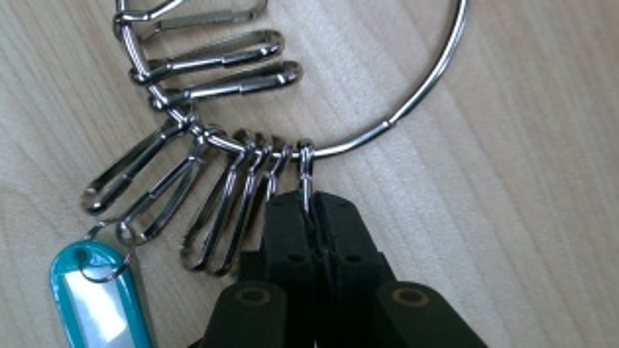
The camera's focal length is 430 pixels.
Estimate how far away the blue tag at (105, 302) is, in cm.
11.4
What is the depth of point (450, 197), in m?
0.11
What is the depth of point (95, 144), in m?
0.11
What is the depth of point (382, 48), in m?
0.11
